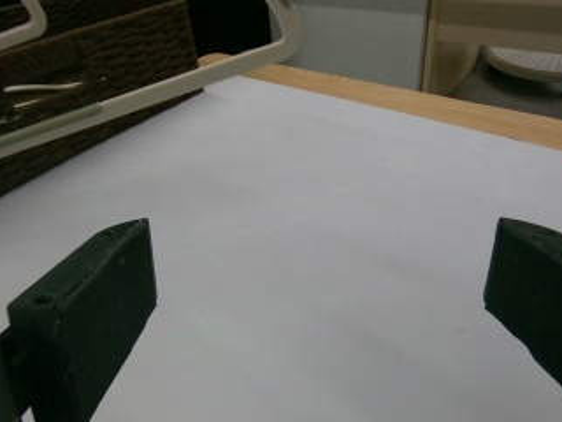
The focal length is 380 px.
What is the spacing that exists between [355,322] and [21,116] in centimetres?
37.7

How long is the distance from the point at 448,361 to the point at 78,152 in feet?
1.400

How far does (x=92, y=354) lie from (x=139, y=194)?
319 millimetres

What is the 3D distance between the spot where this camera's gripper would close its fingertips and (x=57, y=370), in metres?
0.071

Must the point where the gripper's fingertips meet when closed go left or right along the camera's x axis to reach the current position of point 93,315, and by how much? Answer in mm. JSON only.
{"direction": "left", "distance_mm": 44}

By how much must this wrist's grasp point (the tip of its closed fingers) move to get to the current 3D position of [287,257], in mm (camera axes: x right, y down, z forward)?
(-6, 28, 169)

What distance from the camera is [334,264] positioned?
10.65 inches

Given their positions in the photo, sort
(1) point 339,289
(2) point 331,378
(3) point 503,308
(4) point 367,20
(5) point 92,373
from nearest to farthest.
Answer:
(5) point 92,373 → (3) point 503,308 → (2) point 331,378 → (1) point 339,289 → (4) point 367,20

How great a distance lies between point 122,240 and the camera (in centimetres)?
8.0

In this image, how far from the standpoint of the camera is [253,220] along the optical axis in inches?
12.49

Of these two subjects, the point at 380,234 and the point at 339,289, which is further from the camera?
the point at 380,234

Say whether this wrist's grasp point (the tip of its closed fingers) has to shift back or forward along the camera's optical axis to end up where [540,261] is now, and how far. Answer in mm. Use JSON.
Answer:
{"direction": "back", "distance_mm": 34}

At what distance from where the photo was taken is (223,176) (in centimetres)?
37.2

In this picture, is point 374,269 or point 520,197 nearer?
point 374,269

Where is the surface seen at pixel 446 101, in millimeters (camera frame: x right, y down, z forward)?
(205, -136, 468)

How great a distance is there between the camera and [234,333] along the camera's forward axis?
0.788 ft

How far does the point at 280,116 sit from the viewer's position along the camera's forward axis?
44.7 cm

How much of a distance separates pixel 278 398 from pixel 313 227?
5.25 inches

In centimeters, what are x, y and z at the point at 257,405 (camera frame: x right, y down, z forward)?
(-1.3, 10.4, 20.4)

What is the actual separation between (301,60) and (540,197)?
62.22 inches

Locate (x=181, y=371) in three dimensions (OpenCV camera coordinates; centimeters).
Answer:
(-5.8, 9.5, 22.5)

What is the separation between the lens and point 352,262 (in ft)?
0.884

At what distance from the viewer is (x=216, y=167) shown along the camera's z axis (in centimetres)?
38.4

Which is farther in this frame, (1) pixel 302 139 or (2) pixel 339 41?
(2) pixel 339 41

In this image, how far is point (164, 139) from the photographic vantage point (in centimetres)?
44.3

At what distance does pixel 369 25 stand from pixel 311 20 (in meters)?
0.263

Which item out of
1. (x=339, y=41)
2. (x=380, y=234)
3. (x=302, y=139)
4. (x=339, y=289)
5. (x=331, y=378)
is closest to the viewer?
(x=331, y=378)
